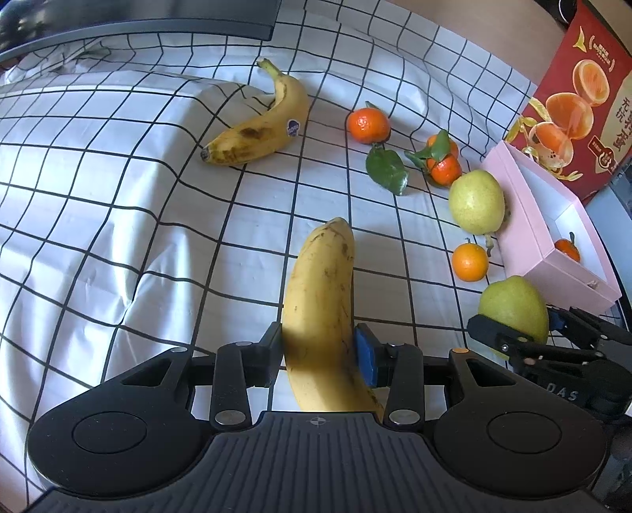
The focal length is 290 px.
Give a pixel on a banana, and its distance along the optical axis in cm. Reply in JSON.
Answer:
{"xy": [322, 299], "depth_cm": 14.5}

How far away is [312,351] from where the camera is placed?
5.10 inches

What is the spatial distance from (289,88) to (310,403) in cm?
28.4

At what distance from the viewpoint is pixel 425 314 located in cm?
20.6

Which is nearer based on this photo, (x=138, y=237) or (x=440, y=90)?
(x=138, y=237)

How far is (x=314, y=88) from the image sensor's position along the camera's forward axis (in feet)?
1.020

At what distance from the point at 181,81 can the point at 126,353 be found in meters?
0.238

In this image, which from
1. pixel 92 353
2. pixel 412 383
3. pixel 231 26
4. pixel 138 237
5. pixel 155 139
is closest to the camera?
pixel 412 383

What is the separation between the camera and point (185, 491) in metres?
0.035

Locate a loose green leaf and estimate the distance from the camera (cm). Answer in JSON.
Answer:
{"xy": [386, 170], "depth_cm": 27.5}

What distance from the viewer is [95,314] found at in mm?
134

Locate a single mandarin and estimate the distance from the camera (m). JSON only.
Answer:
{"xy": [368, 125], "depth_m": 0.285}

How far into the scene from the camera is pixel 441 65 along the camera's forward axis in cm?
34.4

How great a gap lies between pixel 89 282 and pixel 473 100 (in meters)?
0.533

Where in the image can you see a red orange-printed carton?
(581, 98)

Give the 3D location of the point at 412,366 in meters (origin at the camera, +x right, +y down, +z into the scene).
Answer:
(0.030, 0.033, 0.085)

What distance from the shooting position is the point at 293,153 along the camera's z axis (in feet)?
0.886

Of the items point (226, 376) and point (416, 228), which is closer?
point (226, 376)

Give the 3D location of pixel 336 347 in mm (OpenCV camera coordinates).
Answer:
(9, 40, 132)

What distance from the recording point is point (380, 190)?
0.274 meters

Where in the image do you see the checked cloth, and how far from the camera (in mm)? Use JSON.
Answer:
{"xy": [118, 220], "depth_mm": 162}

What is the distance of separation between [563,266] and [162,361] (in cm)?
31.0
